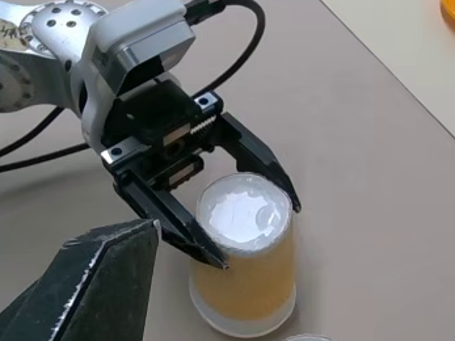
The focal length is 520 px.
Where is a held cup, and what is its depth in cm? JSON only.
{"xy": [243, 252], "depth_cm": 27.4}
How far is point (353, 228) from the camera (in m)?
0.393
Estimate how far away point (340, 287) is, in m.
0.360
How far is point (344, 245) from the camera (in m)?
0.383
